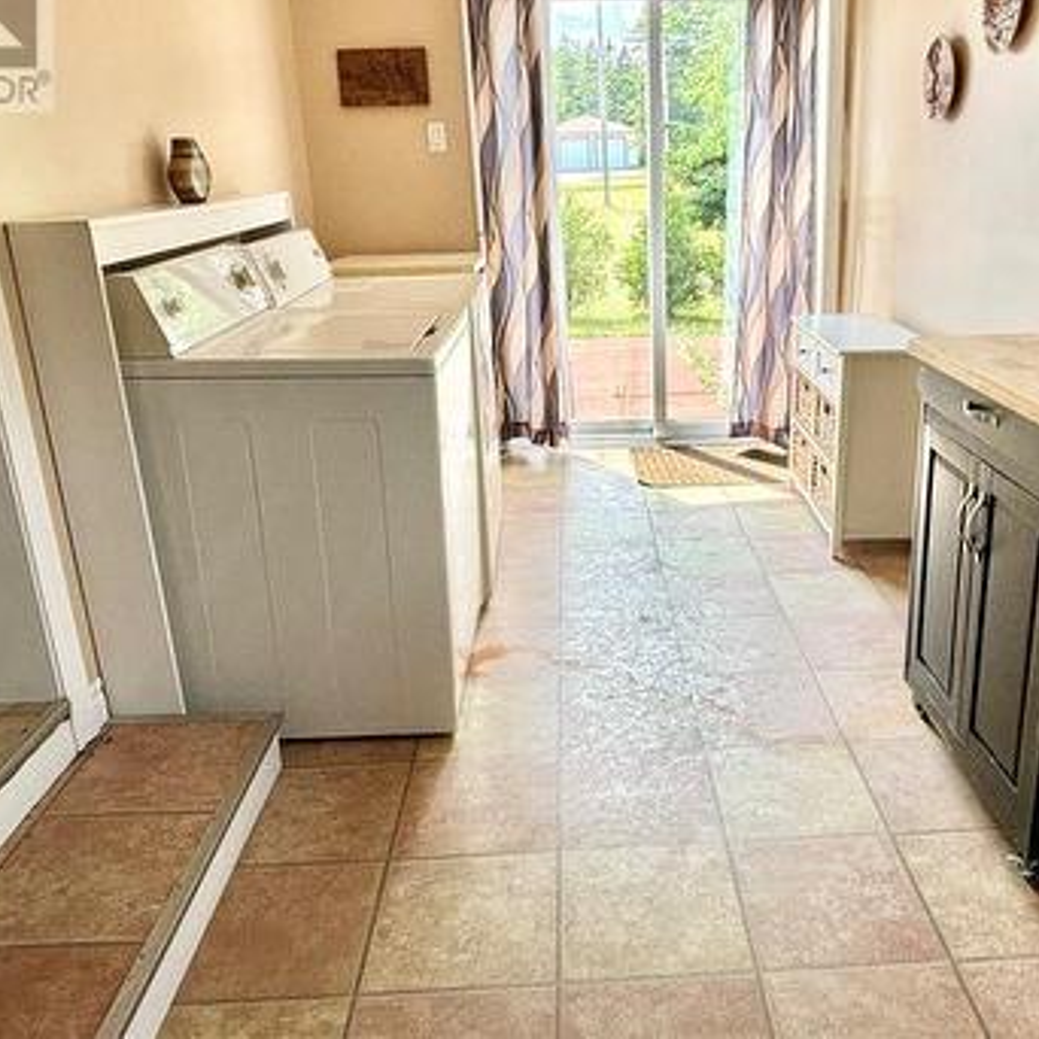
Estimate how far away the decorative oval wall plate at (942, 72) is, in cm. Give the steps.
Opposite edges: (941, 34), (941, 120)
True size: about 27.4 cm
Apparent size = 120 - 34 = 86 px
Focal length: about 920 px
Distance = focal length * true size / apparent size = 920 * 27.4 / 86 = 293.1 cm
